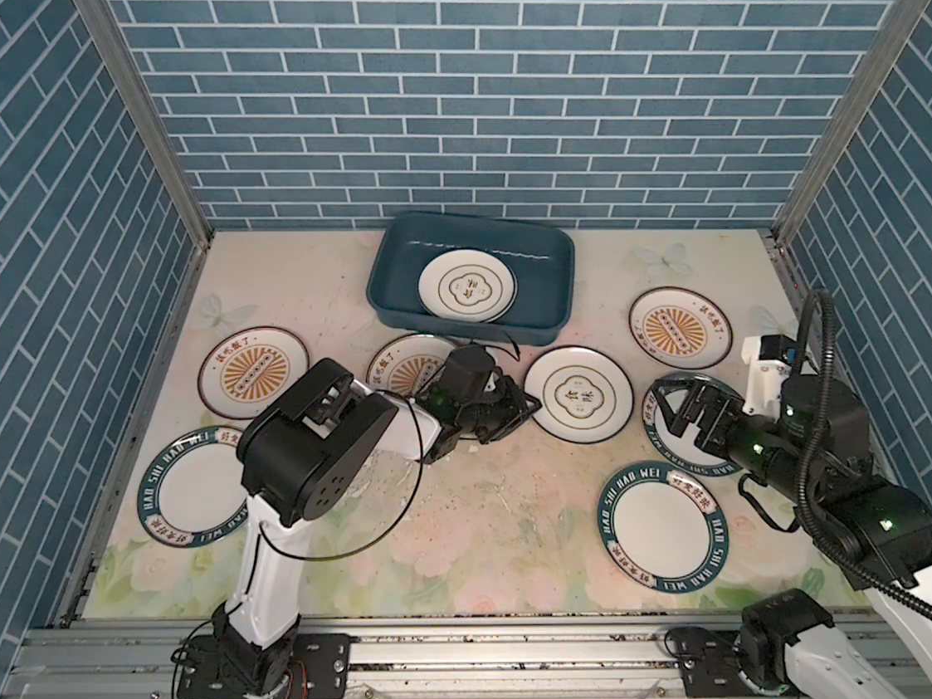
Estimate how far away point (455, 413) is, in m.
0.803
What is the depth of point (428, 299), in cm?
110.8
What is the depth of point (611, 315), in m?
1.116
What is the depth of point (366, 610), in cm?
80.0
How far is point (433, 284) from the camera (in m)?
1.134
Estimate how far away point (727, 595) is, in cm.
81.1
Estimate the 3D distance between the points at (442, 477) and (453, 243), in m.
0.480
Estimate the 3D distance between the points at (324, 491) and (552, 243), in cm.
72.9
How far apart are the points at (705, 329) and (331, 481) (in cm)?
77.6
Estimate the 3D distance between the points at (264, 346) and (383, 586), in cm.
45.4
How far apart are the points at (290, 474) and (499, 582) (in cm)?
42.2
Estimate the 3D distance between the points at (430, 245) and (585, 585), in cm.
67.2
